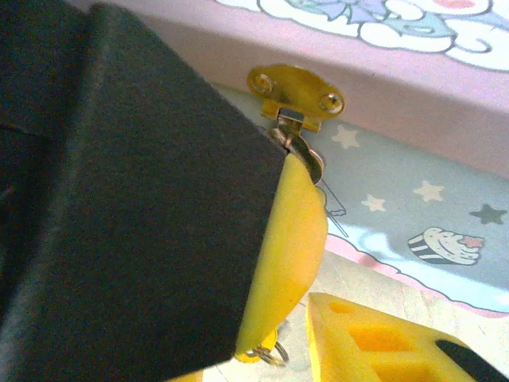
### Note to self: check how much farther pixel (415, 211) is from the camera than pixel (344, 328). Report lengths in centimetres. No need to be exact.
2 cm

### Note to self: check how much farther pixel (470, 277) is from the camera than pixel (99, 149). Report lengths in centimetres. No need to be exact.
6 cm

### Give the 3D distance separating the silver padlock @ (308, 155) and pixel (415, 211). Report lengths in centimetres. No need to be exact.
4 cm

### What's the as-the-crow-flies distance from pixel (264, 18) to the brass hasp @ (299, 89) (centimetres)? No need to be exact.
2 cm

